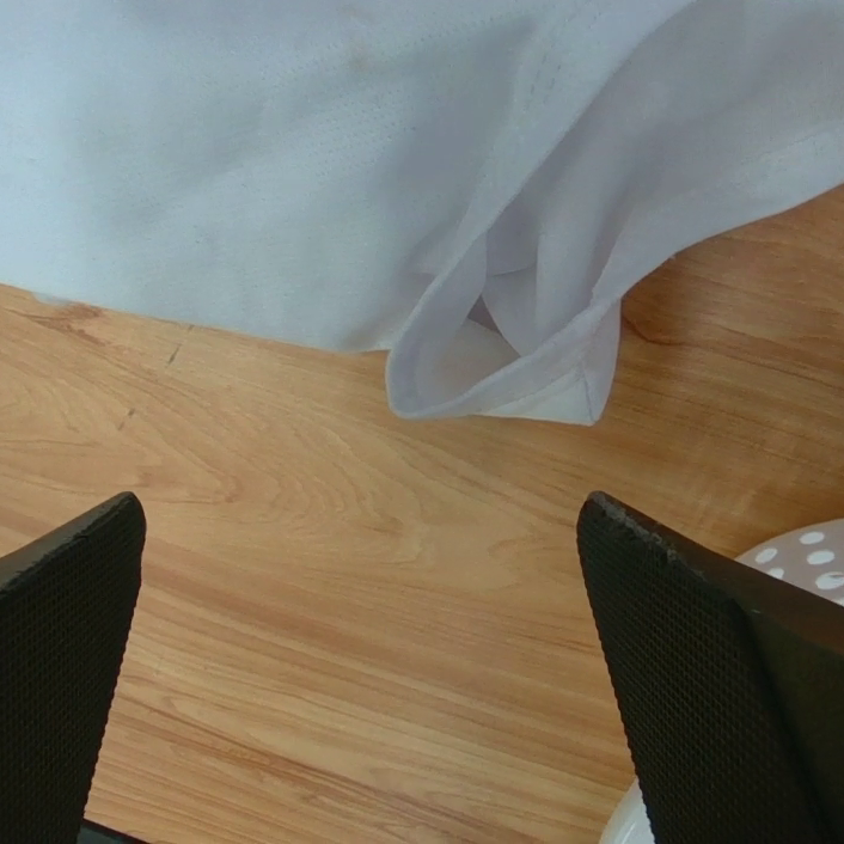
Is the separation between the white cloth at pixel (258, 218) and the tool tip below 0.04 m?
No
